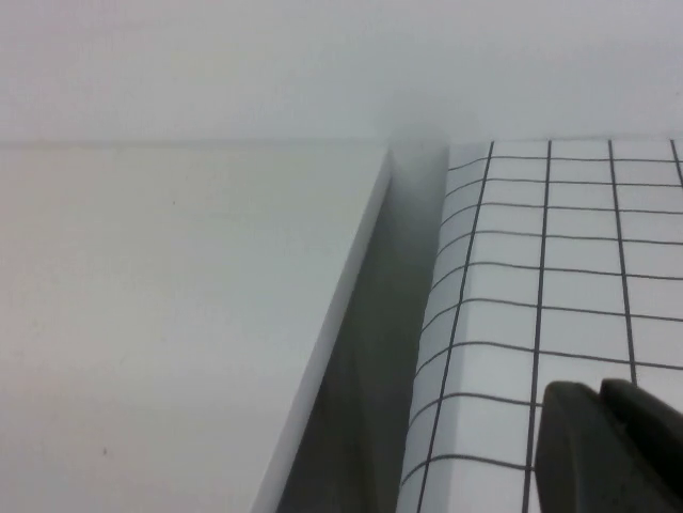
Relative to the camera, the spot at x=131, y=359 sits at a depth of thirty-nine centimetres.
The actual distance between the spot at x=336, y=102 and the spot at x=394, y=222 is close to thirteen centimetres.
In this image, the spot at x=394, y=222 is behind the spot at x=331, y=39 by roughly nine centimetres.
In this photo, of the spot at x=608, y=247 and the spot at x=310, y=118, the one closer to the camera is the spot at x=608, y=247.
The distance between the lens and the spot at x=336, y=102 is fifty-nine centimetres.
